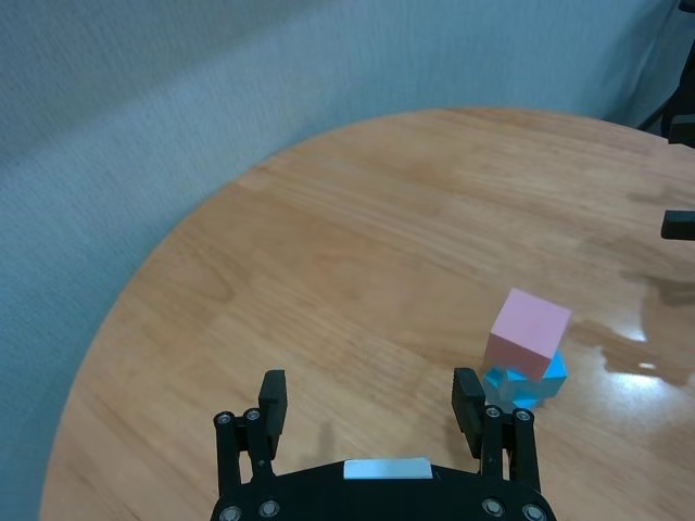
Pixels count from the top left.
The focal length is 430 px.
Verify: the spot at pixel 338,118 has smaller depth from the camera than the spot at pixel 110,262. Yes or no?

No

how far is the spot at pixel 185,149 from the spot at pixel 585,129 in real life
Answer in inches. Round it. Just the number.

15

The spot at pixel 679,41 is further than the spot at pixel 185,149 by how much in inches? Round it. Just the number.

26

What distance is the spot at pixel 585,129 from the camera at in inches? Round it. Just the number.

16

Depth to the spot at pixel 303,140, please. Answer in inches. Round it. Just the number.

19

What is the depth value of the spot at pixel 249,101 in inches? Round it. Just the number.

16

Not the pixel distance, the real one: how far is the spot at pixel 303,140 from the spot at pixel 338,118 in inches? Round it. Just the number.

2

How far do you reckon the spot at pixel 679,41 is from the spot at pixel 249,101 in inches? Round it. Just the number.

47

